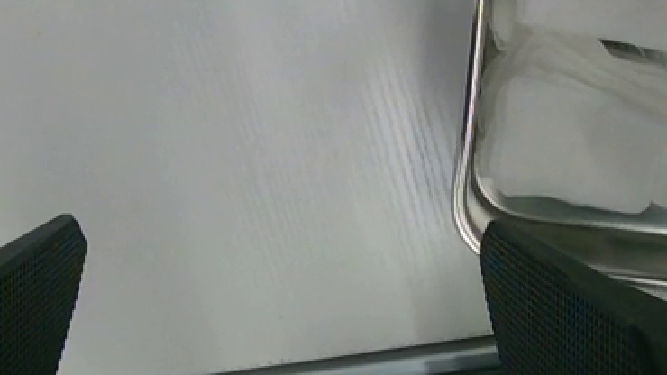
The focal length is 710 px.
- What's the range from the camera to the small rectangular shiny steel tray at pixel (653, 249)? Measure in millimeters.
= 296
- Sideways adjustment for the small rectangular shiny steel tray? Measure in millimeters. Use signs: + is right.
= 156
